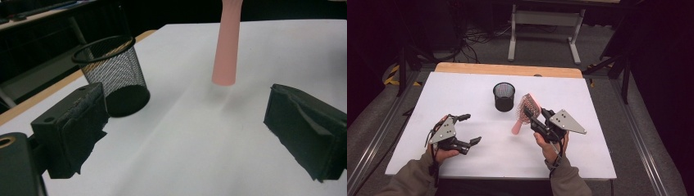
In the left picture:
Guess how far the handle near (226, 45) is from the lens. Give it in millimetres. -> 210
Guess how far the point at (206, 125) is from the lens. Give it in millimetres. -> 229
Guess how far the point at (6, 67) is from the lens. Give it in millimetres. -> 1360
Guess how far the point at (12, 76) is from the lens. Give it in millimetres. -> 1368
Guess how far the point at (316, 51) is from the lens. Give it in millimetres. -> 328
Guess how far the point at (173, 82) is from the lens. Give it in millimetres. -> 329
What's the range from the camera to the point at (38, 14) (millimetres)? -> 1217
